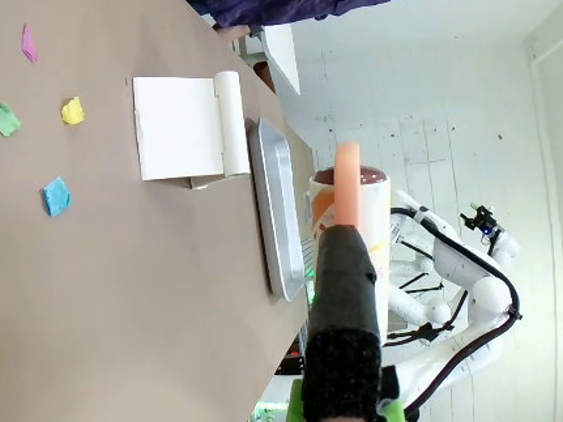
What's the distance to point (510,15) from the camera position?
Approximately 122.1in
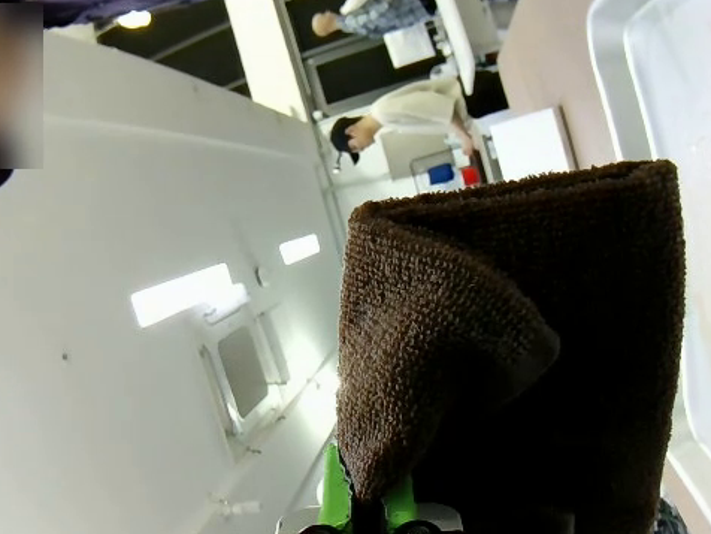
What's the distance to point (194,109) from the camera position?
Approximately 151.8in
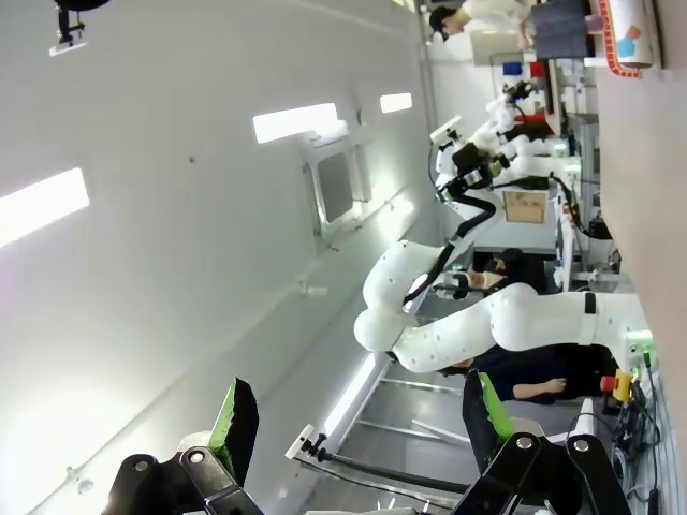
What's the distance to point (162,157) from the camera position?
Approximately 71.2in
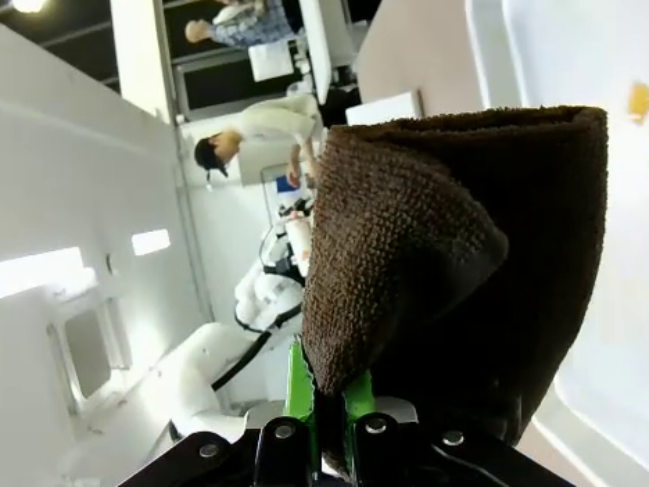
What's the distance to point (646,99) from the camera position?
Approximately 8.2in
